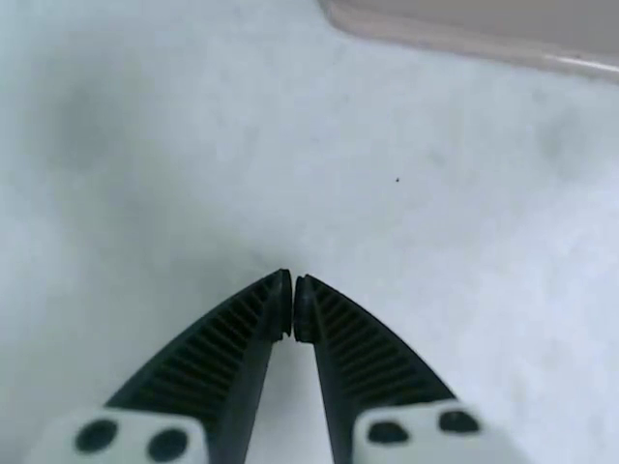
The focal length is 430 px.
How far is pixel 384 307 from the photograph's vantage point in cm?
14.8

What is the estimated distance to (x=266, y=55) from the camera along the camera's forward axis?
16.8 centimetres

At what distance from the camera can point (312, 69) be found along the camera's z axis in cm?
16.7

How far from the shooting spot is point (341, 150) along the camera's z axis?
160 mm

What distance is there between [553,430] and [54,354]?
0.539 feet

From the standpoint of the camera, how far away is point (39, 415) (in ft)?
0.46

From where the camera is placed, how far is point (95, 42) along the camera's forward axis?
169 millimetres

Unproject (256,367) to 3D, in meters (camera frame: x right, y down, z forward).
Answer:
(-0.015, 0.033, 0.106)

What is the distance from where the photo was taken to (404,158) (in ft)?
0.53

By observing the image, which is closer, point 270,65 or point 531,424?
point 531,424

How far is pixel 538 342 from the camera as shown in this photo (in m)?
0.15

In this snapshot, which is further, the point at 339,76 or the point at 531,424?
the point at 339,76

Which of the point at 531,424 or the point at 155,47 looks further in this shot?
the point at 155,47

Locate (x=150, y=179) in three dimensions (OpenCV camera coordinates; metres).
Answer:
(-0.061, -0.019, 0.158)

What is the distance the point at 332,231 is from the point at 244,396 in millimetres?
71

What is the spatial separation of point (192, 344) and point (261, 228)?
6.0cm

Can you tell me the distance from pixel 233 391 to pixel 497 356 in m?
0.10

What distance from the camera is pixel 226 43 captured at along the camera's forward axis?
0.555 feet

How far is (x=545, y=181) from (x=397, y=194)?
0.05m

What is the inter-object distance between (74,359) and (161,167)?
0.07 m

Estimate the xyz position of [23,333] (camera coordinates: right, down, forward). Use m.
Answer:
(-0.098, 0.034, 0.146)
